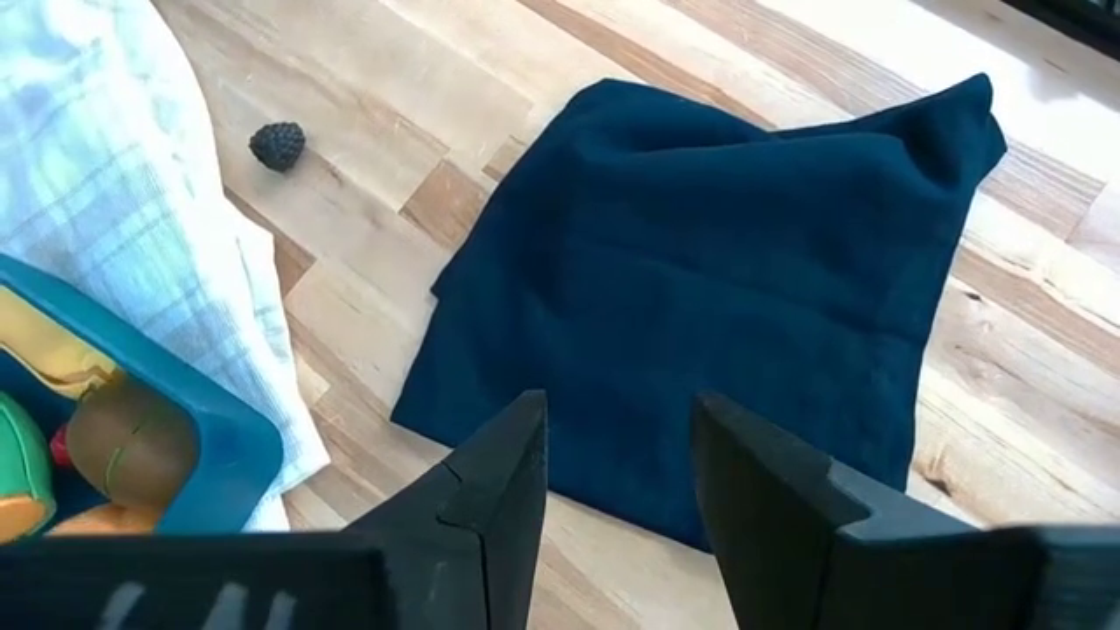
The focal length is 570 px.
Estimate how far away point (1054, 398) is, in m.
0.257
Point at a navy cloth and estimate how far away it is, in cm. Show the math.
Location: (700, 298)
Edge pixels: (485, 206), (928, 338)
Apparent span = √((928 - 485)² + (338 - 206)²) = 462 px
Physical span ≈ 22.0 cm
Distance from the camera = focal length · physical span / apparent span = 570 · 22.0 / 462 = 27.1 cm
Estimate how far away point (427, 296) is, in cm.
28.7
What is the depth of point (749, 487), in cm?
7.8
